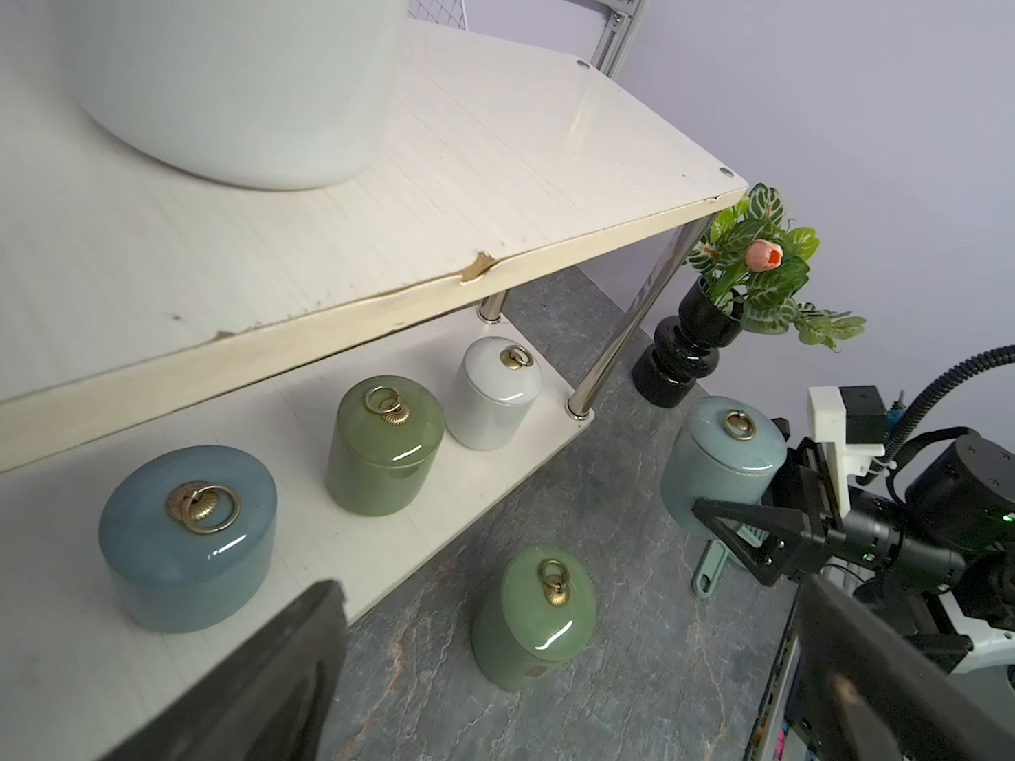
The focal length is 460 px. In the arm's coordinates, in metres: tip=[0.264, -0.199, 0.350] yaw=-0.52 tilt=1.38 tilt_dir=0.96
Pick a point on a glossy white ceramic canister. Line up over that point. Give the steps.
Glossy white ceramic canister: at (227, 43)
Spot straight below the gripper: (561, 604)
Gap right in the image ≈ -0.098 m
Gap up in the image ≈ 0.070 m
Image right, in the arm's axes = (cos(yaw), sin(yaw)) = (cos(-0.52), sin(-0.52)) = (0.868, -0.497)
Image up, in the arm's axes = (-sin(yaw), cos(yaw)) = (0.497, 0.868)
Move = gap right · image right + gap up · image up = -0.098 · (0.868, -0.497) + 0.070 · (0.497, 0.868) = (-0.050, 0.109) m
Target = tip + move = (0.264, -0.199) + (-0.050, 0.109) = (0.214, -0.090) m
Length of the move = √((-0.050)² + 0.109²) = 0.120 m
Lined up before the move (within 0.02 m)? 0.120 ≥ 0.02, so no
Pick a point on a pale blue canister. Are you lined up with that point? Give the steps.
Pale blue canister: at (186, 527)
Spot straight below the gripper: (561, 604)
Gap right in the image ≈ -0.127 m
Gap up in the image ≈ 0.085 m
Image right, in the arm's axes = (cos(yaw), sin(yaw)) = (cos(-0.52), sin(-0.52)) = (0.868, -0.497)
Image up, in the arm's axes = (-sin(yaw), cos(yaw)) = (0.497, 0.868)
Move = gap right · image right + gap up · image up = -0.127 · (0.868, -0.497) + 0.085 · (0.497, 0.868) = (-0.068, 0.137) m
Target = tip + move = (0.264, -0.199) + (-0.068, 0.137) = (0.196, -0.062) m
Length of the move = √((-0.068)² + 0.137²) = 0.153 m
Lined up (within 0.02 m)? 0.153 ≥ 0.02, so no
